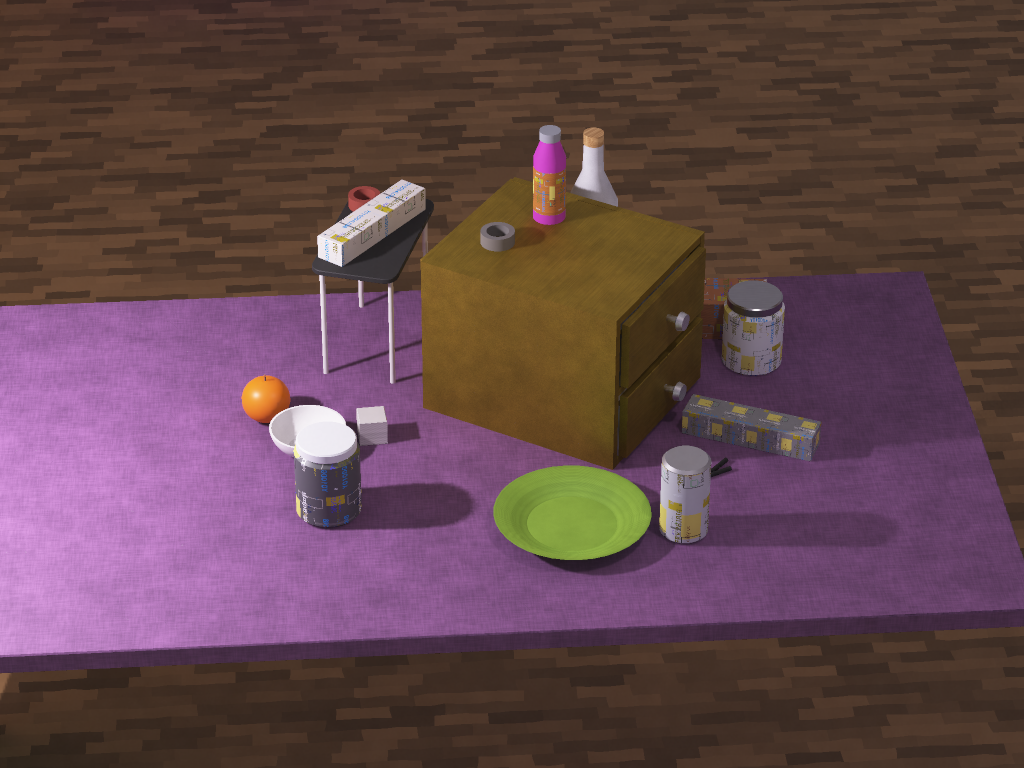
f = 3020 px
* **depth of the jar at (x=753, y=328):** 4.4 metres.
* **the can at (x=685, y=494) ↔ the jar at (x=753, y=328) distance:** 0.4 metres.
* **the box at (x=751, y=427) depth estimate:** 4.2 metres.
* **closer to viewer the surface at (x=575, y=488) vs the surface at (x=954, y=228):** The surface at (x=575, y=488).
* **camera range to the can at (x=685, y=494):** 4.0 metres.
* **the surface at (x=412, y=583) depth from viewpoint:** 4.0 metres.
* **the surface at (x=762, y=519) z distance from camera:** 4.1 metres.
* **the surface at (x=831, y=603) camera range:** 4.0 metres.
